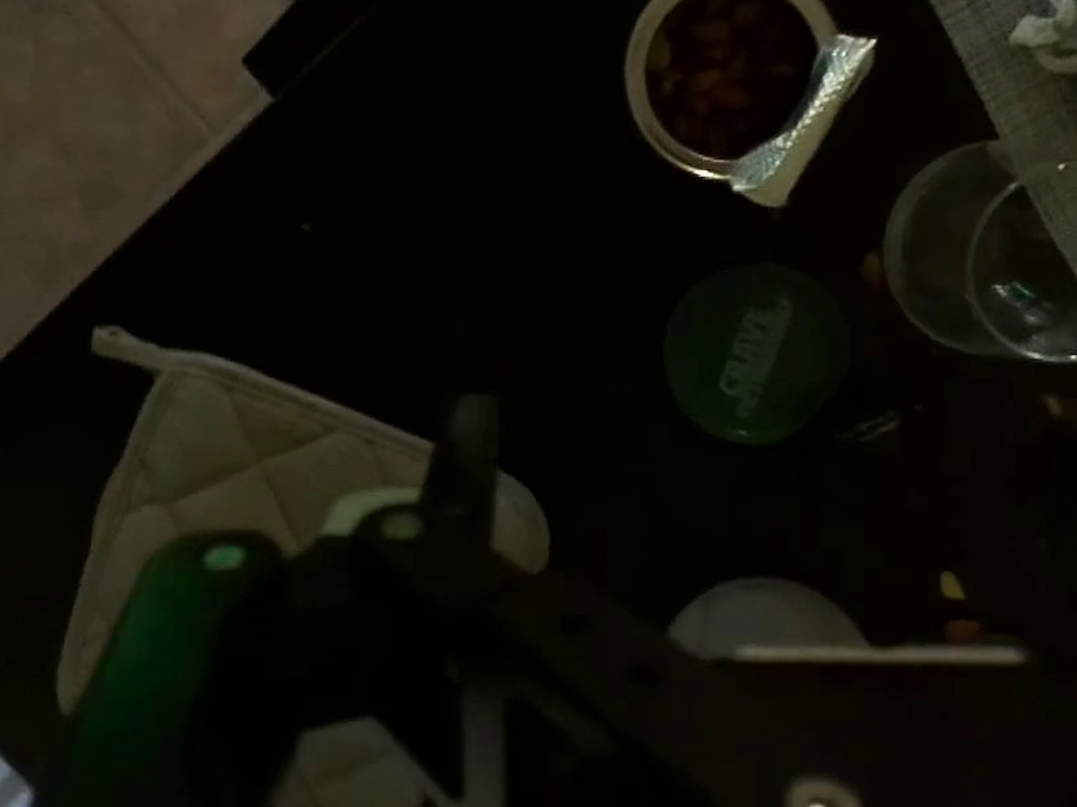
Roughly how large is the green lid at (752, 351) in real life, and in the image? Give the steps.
True span ≈ 8.6 cm
Endpoints: (691, 418), (816, 284)
Span in the image = sqrt((816 - 691)^2 + (418 - 284)^2) = 183 px
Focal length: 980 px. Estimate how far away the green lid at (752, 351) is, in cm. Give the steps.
Depth = focal length * true span / span in the image = 980 * 8.6 / 183 = 46.1 cm
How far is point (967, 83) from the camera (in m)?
0.441
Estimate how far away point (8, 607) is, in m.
0.508
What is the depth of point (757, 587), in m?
0.460
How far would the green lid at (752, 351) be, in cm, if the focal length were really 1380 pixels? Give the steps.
Depth = focal length * true span / span in the image = 1380 * 8.6 / 183 = 64.9 cm
